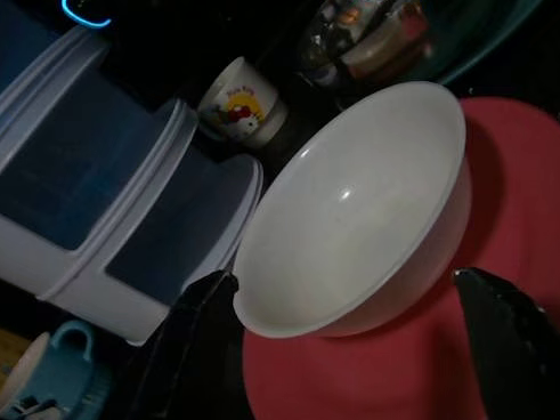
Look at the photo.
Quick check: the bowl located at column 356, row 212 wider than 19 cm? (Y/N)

N

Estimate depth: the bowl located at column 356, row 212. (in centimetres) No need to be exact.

~27 cm

